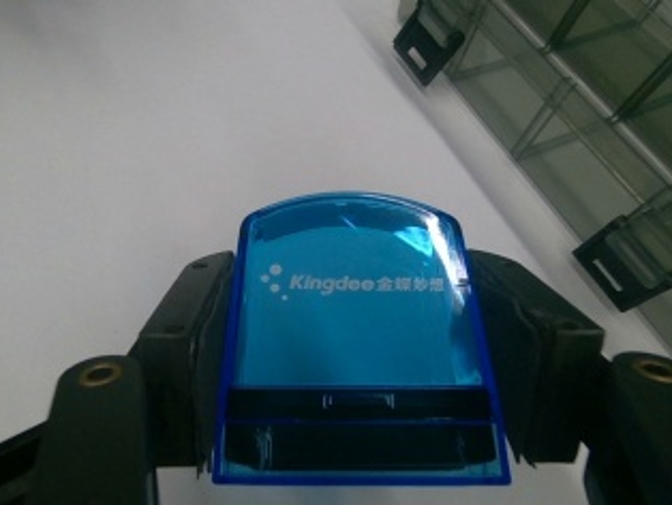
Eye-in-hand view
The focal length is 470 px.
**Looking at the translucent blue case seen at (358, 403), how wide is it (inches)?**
1.8 inches

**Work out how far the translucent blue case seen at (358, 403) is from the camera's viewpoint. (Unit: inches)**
3.0 inches

